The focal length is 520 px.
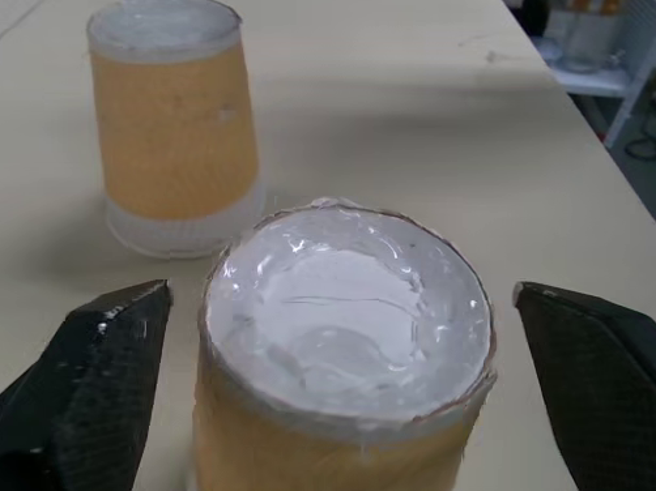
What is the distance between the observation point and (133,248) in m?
0.211

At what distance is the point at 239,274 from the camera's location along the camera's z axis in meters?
0.096

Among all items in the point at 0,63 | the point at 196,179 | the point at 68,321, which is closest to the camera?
the point at 68,321

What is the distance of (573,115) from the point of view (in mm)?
340

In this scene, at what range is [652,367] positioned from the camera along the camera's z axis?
6.8cm

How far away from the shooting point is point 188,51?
0.170 metres

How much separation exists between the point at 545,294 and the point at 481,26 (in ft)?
1.324

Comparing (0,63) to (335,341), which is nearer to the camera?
(335,341)

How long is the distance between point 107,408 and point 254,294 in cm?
3.3

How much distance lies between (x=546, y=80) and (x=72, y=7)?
14.07 inches

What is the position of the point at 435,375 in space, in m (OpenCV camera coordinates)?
(0.018, 0.021, 0.085)

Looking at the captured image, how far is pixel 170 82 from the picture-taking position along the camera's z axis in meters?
0.171

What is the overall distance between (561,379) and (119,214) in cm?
17.3

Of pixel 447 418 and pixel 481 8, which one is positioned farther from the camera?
pixel 481 8

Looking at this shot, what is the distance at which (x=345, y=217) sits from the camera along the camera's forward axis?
11.1 cm

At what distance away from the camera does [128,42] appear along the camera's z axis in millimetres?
165

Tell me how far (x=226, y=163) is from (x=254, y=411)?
13.5 cm

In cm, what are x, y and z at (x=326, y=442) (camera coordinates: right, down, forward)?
(0.0, 3.1, 8.0)

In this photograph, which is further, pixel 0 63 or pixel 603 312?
pixel 0 63

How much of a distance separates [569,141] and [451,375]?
0.274 meters

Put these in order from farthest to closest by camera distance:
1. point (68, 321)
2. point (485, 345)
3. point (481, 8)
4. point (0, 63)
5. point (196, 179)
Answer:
point (481, 8) > point (0, 63) > point (196, 179) > point (485, 345) > point (68, 321)

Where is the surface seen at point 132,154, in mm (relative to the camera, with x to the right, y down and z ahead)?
(-71, -33, 185)

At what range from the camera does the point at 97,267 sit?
8.00 inches
